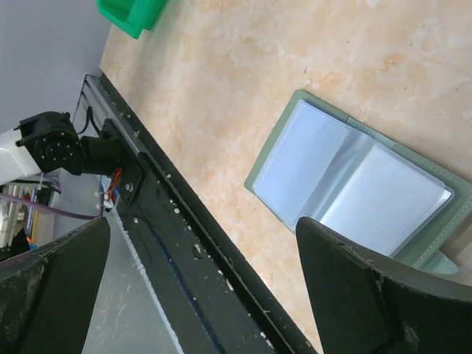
moving the gripper right: does that increase its distance from the green cover near (420, 250)? Write 1 for yes and 0 for no.
Answer:
0
Measured against the green bin near (131, 14), does the green cover near (420, 250) sit left or right in the frame?
Answer:
right
To be at the green bin near (131, 14), must the green cover near (420, 250) go farther from the camera or closer to it?
Answer:
farther
To get the green cover near (420, 250) onto the green bin near (131, 14), is the required image direction down or up?
Answer:
up
